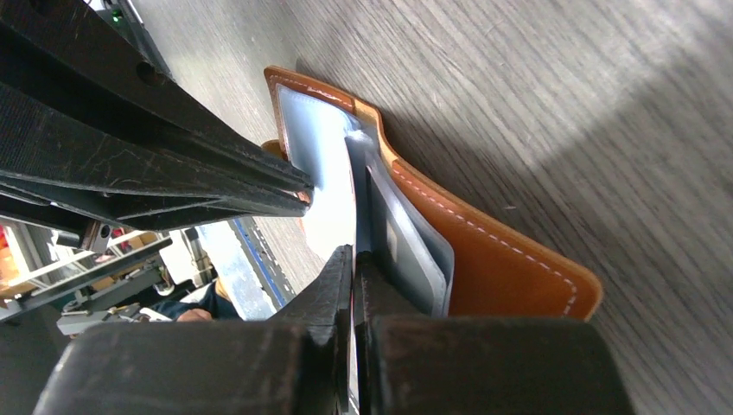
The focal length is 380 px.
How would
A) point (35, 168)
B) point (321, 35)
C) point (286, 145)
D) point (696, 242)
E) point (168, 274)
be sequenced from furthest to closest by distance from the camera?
point (168, 274)
point (286, 145)
point (321, 35)
point (35, 168)
point (696, 242)

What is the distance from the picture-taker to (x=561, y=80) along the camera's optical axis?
0.074 metres

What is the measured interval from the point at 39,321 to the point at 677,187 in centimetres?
437.1

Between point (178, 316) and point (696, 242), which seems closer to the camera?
point (696, 242)

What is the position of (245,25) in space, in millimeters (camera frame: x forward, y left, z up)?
(188, 59, 95)

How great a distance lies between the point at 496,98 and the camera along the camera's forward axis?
8.8cm

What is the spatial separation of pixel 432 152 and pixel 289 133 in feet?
0.282

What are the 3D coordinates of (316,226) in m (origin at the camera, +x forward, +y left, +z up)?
(0.192, 0.023, -0.007)

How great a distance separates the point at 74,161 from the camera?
109mm

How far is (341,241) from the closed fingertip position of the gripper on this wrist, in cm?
2.7

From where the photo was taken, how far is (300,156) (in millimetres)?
177

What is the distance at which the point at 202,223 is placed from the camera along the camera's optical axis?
0.182 metres

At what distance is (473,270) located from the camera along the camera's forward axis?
10.5cm

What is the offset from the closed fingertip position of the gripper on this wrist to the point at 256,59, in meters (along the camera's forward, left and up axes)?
(0.045, 0.052, 0.098)

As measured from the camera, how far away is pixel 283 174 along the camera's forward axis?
0.165 meters

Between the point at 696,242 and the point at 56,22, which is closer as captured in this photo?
the point at 696,242

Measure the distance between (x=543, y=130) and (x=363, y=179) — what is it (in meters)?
0.067

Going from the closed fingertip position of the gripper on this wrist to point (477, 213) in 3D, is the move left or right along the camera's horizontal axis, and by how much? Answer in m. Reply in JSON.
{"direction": "right", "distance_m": 0.033}

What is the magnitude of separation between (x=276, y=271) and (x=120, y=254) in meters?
3.651

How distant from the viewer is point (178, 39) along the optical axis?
30.6 centimetres

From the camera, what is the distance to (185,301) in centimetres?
118.1

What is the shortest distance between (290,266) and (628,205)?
10.55 inches

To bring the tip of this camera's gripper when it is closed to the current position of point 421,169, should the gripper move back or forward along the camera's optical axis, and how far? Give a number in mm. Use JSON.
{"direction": "back", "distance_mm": 28}

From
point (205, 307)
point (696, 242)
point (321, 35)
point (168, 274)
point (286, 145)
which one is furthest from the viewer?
point (205, 307)

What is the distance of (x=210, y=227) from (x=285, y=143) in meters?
0.474

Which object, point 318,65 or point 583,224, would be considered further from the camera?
point 318,65

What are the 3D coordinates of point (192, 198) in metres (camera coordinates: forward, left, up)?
(0.159, 0.072, 0.006)
